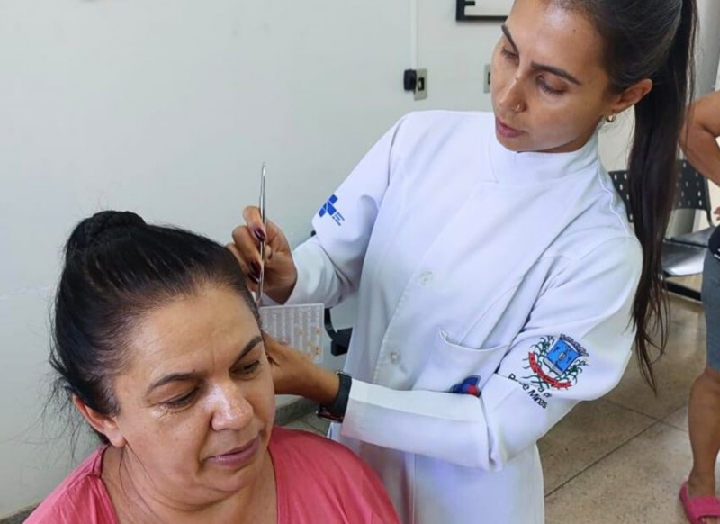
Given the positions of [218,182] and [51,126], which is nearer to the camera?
[51,126]

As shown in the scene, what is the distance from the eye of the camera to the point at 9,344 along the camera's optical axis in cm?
185

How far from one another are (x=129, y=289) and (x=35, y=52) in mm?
1128

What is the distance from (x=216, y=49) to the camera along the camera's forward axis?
6.54ft

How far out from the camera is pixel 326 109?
7.61ft

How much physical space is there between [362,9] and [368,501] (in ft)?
5.76

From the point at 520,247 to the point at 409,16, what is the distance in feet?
5.47

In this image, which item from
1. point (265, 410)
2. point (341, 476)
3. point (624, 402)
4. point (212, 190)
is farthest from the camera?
point (624, 402)

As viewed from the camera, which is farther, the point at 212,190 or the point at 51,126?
the point at 212,190

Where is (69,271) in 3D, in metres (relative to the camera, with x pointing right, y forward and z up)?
(-0.39, 0.90, -0.01)

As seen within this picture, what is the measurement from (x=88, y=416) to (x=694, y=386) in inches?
76.5

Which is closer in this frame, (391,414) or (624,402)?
(391,414)

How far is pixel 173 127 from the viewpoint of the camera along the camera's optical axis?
1977 millimetres

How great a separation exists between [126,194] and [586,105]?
1.42 metres

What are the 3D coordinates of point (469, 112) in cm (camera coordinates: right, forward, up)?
(19, 116, 26)

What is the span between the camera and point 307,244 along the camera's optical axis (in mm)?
1217

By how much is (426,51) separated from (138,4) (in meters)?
1.11

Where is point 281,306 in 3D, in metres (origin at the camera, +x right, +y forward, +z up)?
(-0.12, 1.03, -0.07)

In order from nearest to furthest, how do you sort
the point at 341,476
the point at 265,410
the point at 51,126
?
the point at 265,410, the point at 341,476, the point at 51,126

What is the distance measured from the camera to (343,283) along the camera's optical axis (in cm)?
124

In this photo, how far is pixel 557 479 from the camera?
2383 mm

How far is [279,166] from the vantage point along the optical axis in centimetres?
227

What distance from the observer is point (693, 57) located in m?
1.03
